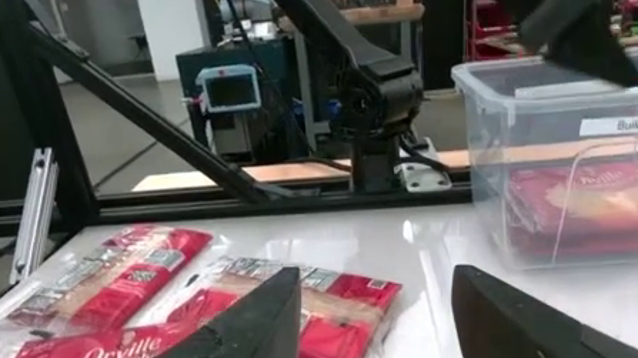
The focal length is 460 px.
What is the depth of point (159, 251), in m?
0.44
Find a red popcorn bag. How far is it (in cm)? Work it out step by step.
Location: (110, 281)
Edges: (45, 329), (191, 231)
Size in pixels = √((191 − 45)² + (329 − 231)²) = 176 px
Real size ≈ 15.4 cm
Distance from the camera = focal length × real size ÷ size in pixels = 460 × 15.4 ÷ 176 = 40.2 cm
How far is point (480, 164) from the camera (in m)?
0.42
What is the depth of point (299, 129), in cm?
254.8
